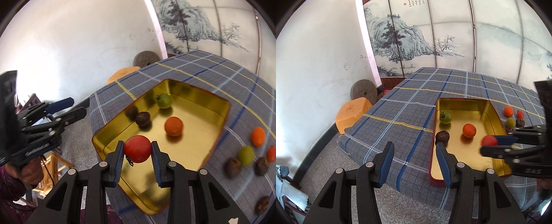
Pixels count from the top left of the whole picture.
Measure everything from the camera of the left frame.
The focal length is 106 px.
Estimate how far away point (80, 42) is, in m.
1.029
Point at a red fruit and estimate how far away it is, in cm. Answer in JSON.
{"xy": [137, 149], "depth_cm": 10.3}
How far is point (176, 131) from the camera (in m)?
0.176
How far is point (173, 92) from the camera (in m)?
0.264
